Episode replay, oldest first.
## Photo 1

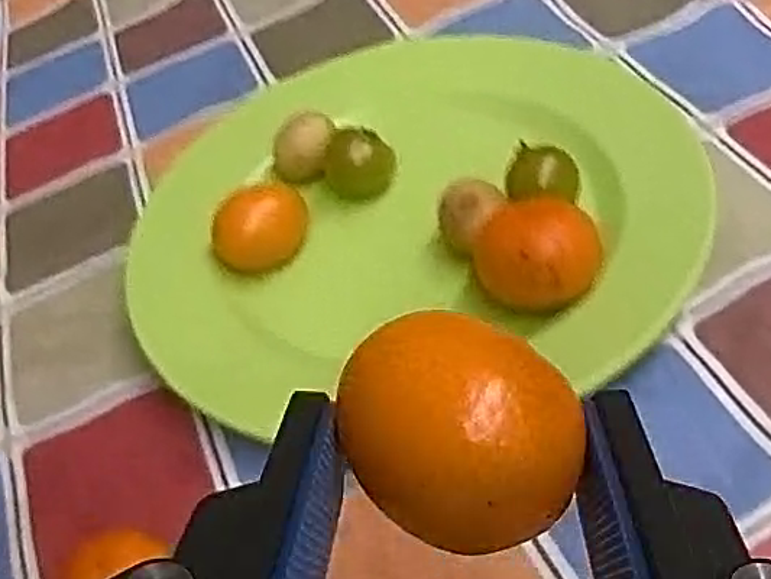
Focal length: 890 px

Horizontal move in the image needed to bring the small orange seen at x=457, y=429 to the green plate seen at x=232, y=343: left.
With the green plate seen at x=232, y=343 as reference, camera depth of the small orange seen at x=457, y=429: closer.
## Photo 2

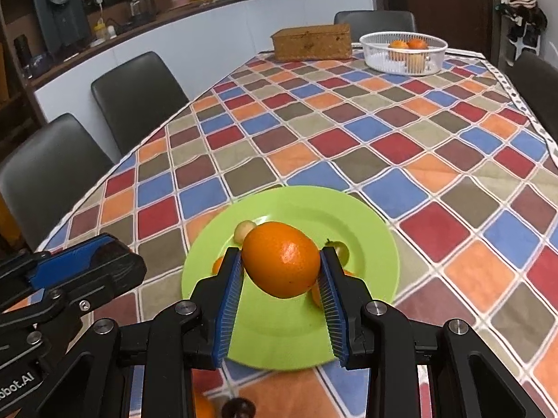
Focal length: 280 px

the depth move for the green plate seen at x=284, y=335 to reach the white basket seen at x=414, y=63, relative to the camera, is farther
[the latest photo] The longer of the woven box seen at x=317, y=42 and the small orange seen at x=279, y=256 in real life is the woven box.
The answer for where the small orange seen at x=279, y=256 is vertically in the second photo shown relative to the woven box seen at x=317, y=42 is down.
